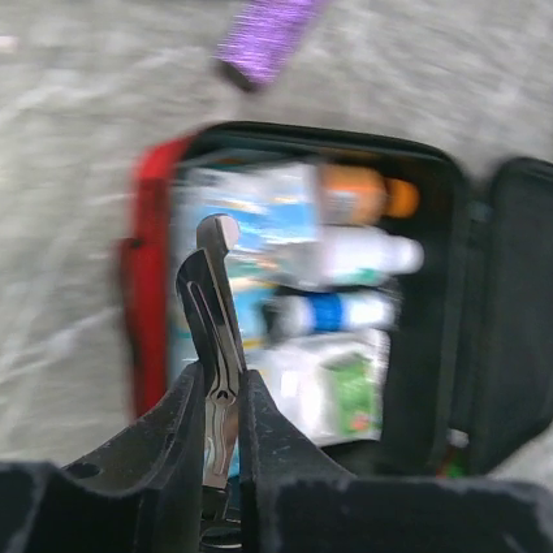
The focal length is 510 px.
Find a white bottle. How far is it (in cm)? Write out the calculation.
Location: (314, 312)
Opposite edges: (332, 294), (335, 331)
Span in the image = sqrt((335 - 332)^2 + (331 - 294)^2) = 37 px
Physical span: about 2.8 cm
Distance from the camera = focal length * physical span / span in the image = 510 * 2.8 / 37 = 38.6 cm
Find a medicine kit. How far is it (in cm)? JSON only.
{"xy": [402, 289], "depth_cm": 41.6}
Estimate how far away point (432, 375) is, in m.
0.394
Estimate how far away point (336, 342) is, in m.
0.404
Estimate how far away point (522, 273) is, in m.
0.408
